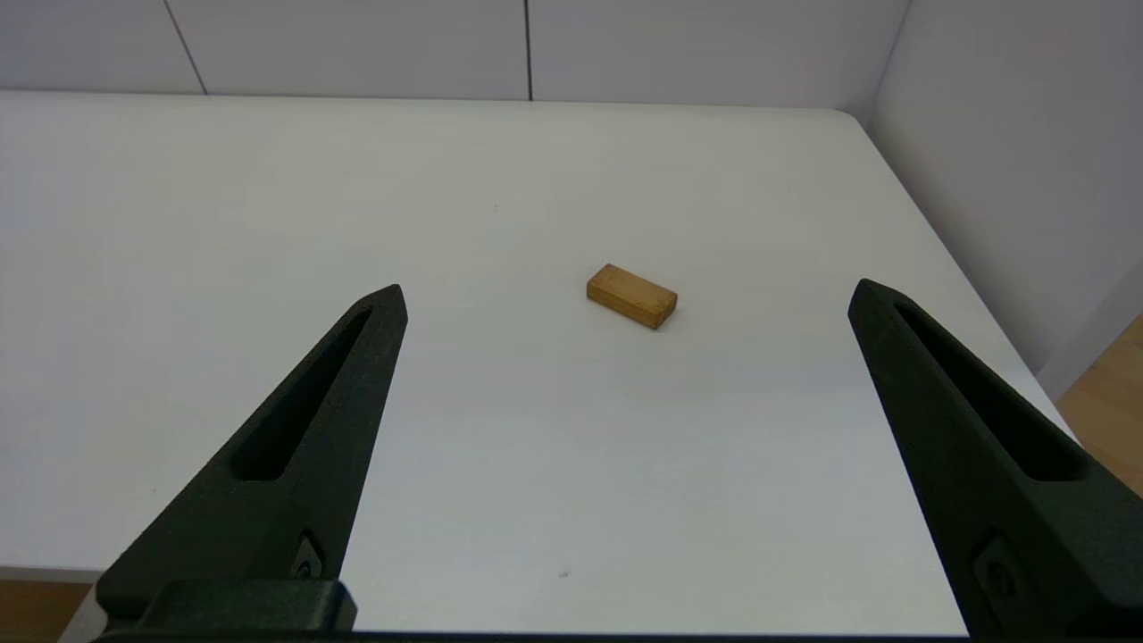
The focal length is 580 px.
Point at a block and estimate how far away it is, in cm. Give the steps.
Position in the image: (637, 297)
Edge pixels: (592, 277), (670, 314)
Apparent size = sqrt((670 - 592)**2 + (314 - 277)**2) = 86 px
Physical size ~ 6.2 cm
Distance = focal length * physical size / apparent size = 580 * 6.2 / 86 = 41.8 cm
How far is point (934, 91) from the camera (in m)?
0.540
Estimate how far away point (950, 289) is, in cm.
43.2
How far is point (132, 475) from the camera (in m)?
0.314
